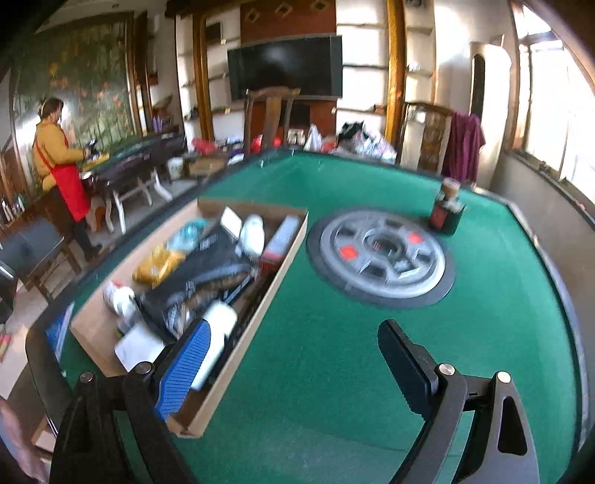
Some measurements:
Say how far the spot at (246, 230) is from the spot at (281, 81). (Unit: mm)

roughly 2263 mm

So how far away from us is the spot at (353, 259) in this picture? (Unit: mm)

Estimated at 304 mm.

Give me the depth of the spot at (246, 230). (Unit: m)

Somewhere near 0.300 m.

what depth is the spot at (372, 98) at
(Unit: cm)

I'd estimate 169.5 cm.

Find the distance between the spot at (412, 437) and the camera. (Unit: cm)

Depth: 13.0 cm.

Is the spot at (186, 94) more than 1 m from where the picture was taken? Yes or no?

Yes

